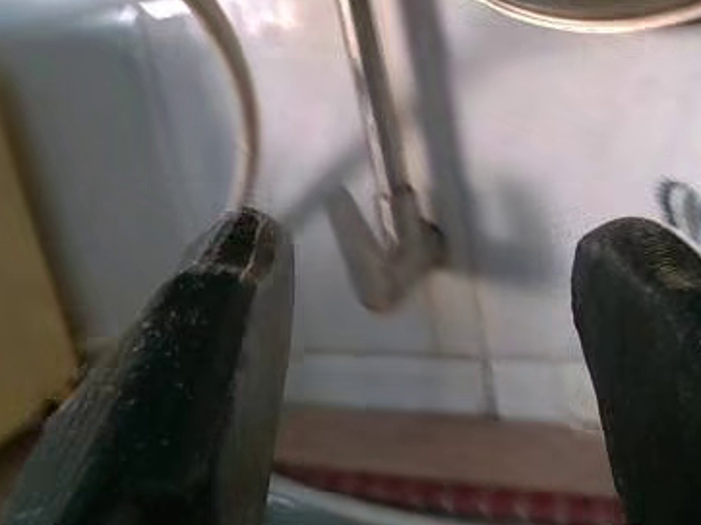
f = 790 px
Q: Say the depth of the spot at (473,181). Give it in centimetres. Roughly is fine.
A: 42
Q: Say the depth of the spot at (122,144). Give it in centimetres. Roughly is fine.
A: 52
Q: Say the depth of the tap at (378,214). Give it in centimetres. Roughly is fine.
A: 40
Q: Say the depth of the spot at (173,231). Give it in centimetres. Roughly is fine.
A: 53
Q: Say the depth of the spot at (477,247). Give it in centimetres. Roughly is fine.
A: 43
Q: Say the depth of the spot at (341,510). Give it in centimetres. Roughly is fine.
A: 42
